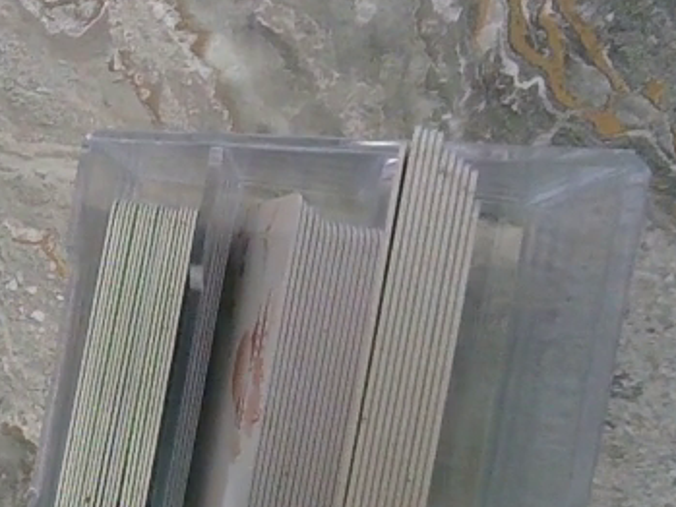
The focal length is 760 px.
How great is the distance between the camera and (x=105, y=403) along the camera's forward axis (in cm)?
12.1

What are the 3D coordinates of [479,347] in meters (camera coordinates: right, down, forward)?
(0.029, 0.020, 0.165)

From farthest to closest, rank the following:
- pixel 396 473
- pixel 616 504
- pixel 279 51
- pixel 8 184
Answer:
pixel 8 184
pixel 279 51
pixel 616 504
pixel 396 473

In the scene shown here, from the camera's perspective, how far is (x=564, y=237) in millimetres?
163

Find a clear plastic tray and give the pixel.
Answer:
[539,320]

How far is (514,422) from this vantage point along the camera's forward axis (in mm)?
161

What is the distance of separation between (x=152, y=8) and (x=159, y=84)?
0.070ft

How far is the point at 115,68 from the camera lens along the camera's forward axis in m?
0.200

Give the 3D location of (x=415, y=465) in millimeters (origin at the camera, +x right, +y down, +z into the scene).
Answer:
(9, 26, 95)

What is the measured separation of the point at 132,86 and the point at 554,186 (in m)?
0.109

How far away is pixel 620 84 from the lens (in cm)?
16.4

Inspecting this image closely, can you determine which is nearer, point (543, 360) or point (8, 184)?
point (543, 360)

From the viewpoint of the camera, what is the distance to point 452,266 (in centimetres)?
9.7

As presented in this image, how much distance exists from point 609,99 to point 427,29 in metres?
0.042

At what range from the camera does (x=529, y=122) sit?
168mm

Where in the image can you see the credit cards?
(345, 455)

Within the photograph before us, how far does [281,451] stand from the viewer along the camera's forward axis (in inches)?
4.02

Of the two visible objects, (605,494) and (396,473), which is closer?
(396,473)
